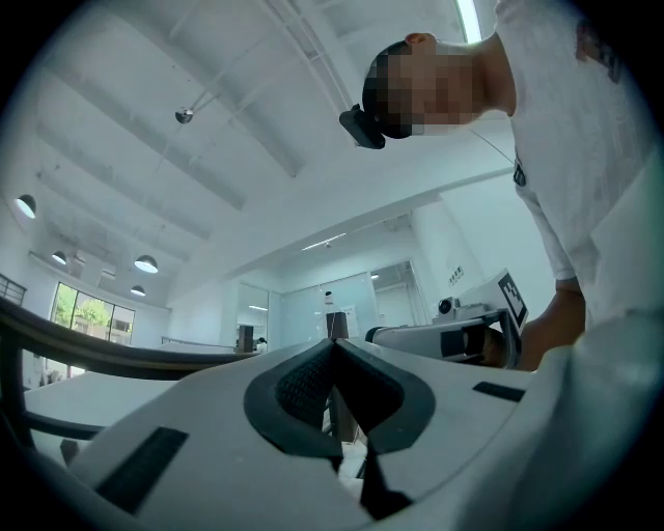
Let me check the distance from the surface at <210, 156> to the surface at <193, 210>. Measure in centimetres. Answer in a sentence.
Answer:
A string stretched from the surface at <210, 156> to the surface at <193, 210> would measure 169 cm.
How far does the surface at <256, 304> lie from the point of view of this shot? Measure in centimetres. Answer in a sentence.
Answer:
The distance between the lens and the surface at <256, 304> is 415 cm.
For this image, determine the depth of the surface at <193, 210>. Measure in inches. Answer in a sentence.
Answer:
The camera is separated from the surface at <193, 210> by 125 in.
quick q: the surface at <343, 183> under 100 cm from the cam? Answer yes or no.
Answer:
no
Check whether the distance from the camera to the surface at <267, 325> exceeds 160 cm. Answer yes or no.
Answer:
yes
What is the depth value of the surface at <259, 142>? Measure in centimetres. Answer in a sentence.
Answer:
In this image, the depth of the surface at <259, 142> is roughly 211 cm.
